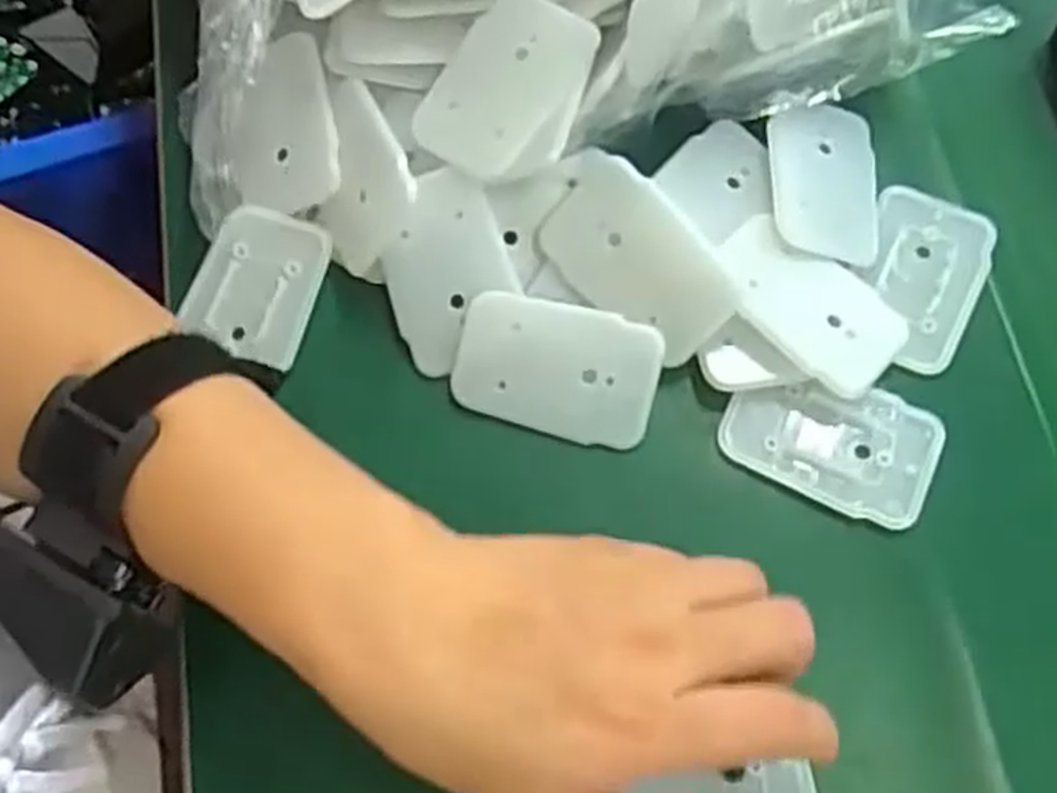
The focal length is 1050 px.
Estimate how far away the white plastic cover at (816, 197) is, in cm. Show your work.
Opposite edges: (823, 104), (836, 262)
Real size: about 5.9 cm
Size in pixels = sqrt((836 - 823)^2 + (262 - 104)^2) = 159 px
Depth = focal length * real size / size in pixels = 1050 * 5.9 / 159 = 39.0 cm
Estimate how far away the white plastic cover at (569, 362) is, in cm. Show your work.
Opposite edges: (458, 343), (655, 395)
Real size: about 7.1 cm
Size in pixels = sqrt((655 - 458)^2 + (395 - 343)^2) = 204 px
Depth = focal length * real size / size in pixels = 1050 * 7.1 / 204 = 36.5 cm
